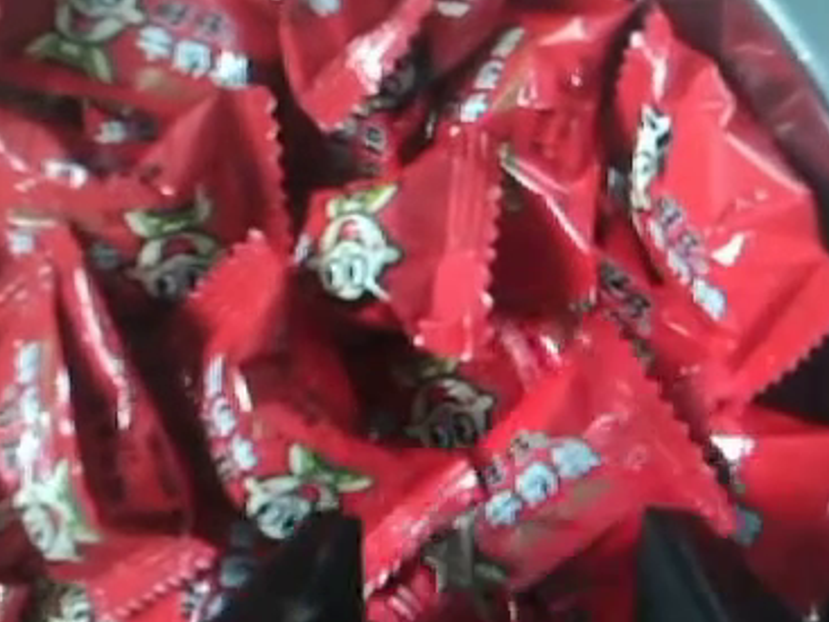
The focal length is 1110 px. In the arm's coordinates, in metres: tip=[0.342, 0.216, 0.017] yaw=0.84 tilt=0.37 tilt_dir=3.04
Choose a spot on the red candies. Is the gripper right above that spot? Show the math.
Red candies: at (378, 238)
Going straight down, the gripper lands at: (515, 565)
Offset right in the image ~ -0.017 m
Offset up in the image ~ 0.037 m
Image right, in the arm's axes = (cos(yaw), sin(yaw)) = (cos(0.84), sin(0.84)) = (0.667, 0.745)
Image up, in the arm's axes = (-sin(yaw), cos(yaw)) = (-0.745, 0.667)
Move = offset right * image right + offset up * image up = -0.017 * (0.667, 0.745) + 0.037 * (-0.745, 0.667) = (-0.039, 0.012) m
Target = tip + move = (0.342, 0.216) + (-0.039, 0.012) = (0.303, 0.228) m
Length of the move = sqrt((-0.039)**2 + 0.012**2) = 0.041 m
Lined up (within 0.02 m)? 0.041 >= 0.02, so no
